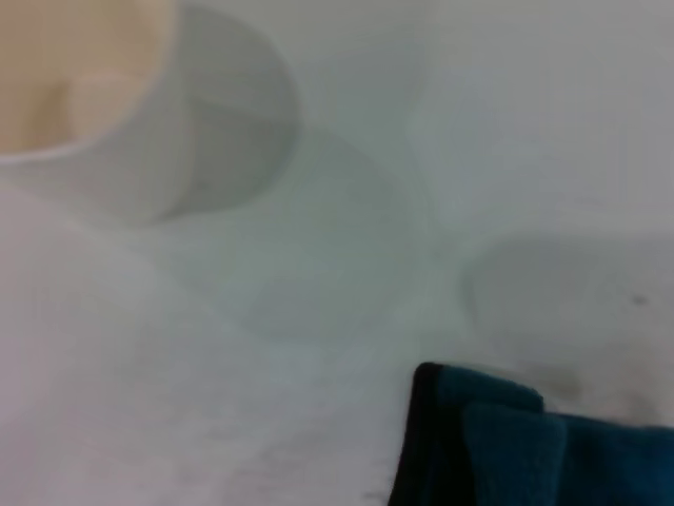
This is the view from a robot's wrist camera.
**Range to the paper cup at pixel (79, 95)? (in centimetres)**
21.5

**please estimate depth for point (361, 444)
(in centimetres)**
19.7

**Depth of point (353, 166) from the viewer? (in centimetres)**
21.8

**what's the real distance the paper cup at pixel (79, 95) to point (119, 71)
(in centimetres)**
1.5

